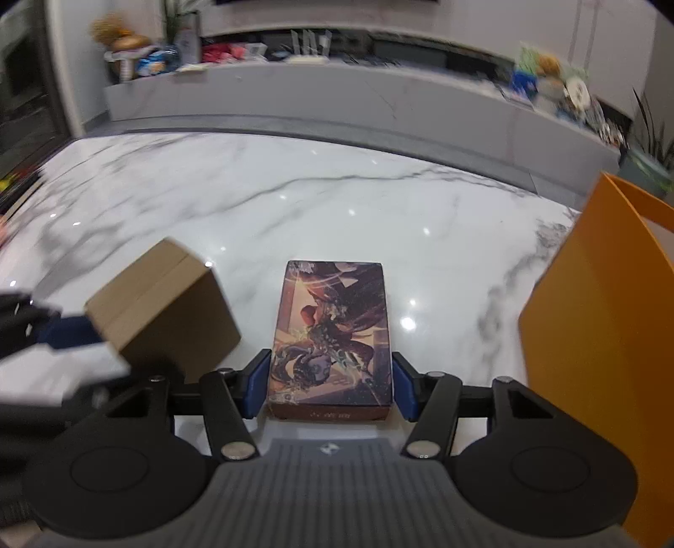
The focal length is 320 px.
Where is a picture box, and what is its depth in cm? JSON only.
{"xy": [333, 337], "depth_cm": 13.7}
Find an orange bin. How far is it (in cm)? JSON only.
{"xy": [598, 337], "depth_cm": 9.4}
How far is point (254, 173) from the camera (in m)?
0.312
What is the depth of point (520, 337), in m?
0.184
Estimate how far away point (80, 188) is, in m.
0.317
